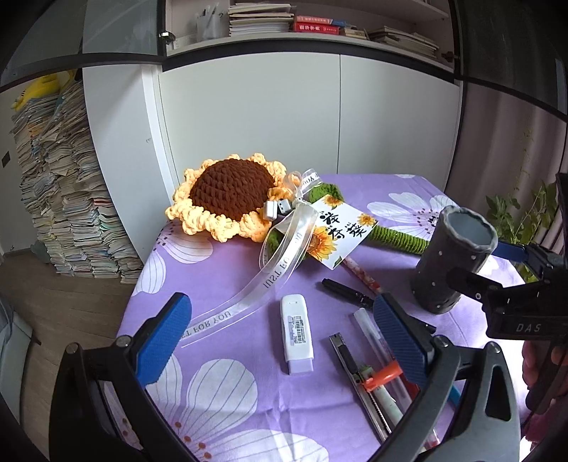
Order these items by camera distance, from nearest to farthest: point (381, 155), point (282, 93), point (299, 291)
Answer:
point (299, 291)
point (282, 93)
point (381, 155)

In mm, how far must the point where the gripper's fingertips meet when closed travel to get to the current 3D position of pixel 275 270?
81

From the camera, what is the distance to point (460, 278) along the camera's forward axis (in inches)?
5.30

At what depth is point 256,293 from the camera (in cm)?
21.7

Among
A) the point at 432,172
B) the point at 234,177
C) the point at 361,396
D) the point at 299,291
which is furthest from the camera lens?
the point at 432,172

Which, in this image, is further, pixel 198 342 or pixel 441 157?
pixel 441 157

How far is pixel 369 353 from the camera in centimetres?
16.6

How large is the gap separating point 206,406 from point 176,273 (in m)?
0.17

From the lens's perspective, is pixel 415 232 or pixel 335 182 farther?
pixel 335 182

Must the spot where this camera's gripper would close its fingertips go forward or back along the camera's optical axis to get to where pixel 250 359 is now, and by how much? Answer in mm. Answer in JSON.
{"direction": "forward", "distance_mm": 38}

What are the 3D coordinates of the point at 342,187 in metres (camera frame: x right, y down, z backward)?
(0.113, -0.090, -0.419)

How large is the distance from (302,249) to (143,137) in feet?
1.82

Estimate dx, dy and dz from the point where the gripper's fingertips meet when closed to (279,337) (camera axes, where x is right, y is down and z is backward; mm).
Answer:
(-5, 62, -56)

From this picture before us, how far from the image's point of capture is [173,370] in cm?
15.3

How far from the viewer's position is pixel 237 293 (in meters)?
0.23

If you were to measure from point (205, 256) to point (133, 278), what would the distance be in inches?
35.69

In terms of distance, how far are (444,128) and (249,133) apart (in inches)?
28.47

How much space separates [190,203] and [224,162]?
0.08 m

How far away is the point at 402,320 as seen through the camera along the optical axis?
3.19 inches

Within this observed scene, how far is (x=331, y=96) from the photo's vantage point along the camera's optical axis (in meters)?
0.53

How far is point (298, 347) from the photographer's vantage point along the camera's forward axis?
0.16 metres

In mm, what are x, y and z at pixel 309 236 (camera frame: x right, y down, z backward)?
(26, 4, -238)

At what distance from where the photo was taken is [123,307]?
0.79m

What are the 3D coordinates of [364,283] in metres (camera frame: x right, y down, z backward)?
(0.090, 0.058, -0.232)

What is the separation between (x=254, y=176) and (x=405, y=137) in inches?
24.12

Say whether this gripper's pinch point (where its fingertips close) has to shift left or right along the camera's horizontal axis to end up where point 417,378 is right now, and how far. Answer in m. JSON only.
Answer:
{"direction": "right", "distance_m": 0.052}

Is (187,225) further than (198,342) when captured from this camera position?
Yes
